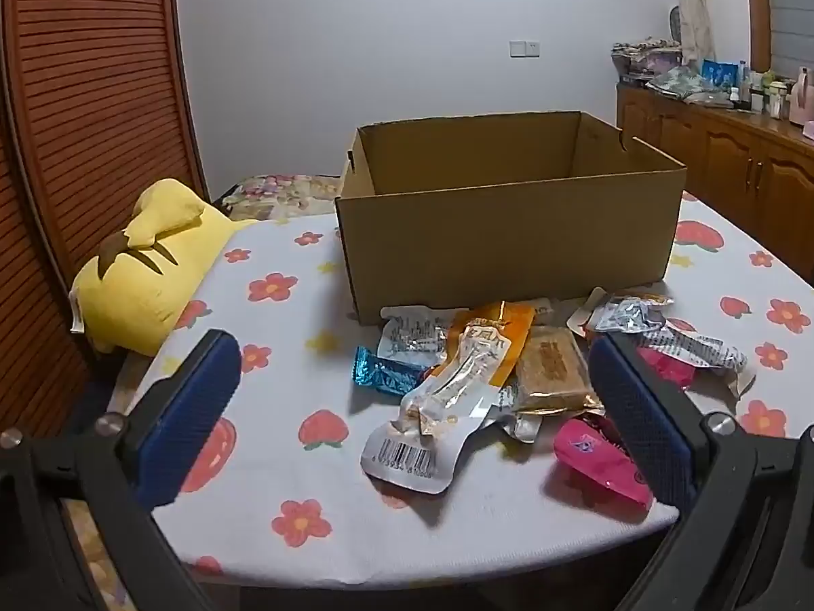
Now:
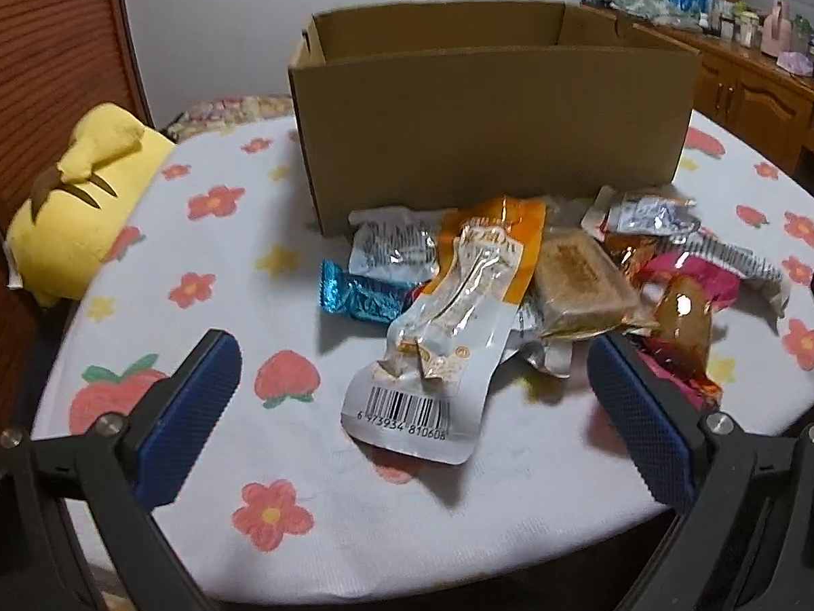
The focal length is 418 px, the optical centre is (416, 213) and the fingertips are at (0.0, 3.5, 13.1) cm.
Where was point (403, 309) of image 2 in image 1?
[415, 385]
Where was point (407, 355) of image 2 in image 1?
[411, 418]
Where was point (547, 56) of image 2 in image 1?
[548, 186]
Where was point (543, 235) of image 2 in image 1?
[529, 333]
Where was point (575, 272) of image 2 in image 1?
[550, 364]
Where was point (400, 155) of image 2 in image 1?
[422, 266]
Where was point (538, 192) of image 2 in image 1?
[538, 294]
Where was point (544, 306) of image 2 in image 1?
[519, 389]
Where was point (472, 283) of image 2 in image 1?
[466, 370]
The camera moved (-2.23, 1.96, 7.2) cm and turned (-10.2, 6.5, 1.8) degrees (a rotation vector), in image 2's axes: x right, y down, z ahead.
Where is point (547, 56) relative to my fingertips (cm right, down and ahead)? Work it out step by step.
Match in image 1: (548, 186)
Lens distortion: too large to triangulate
Estimated depth ~ 23.1 cm
Right of the camera ~ 7.9 cm
Down from the camera ~ -9.5 cm
From the fingertips = (right, down, depth) - fingertips = (7.9, -9.5, 23.1) - (0.0, 3.5, 13.1) = (7.9, -13.0, 10.0) cm
Between the fingers? no
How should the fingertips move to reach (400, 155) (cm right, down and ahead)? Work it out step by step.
Match in image 1: (422, 266)
Lens distortion: small
Without the rotation = (422, 266) rotated by (10.2, -6.5, -1.8) degrees = (375, 192)
Disparity in y = 192 - 155 = 37 px
Pixels from centre = 192 - 213 = -21 px
Depth = (focal length * move down - pixels from centre * move ahead) / disparity = (418 * 1.96 - (-21) * 7.2) / 37 = (819.28 - (-151.2)) / 37 = 970.48 / 37 = 26.2 cm
Right of the camera = (x - centre x) * depth / focal length = (400 - 416) * 26.2 / 418 = -1.0 cm
Down from the camera = (y - centre y) * depth / focal length = (155 - 213) * 26.2 / 418 = -3.6 cm
From the fingertips = (right, down, depth) - fingertips = (-1.0, -3.6, 26.2) - (0.0, 3.5, 13.1) = (-1.0, -7.1, 13.1) cm
Between the fingers? no
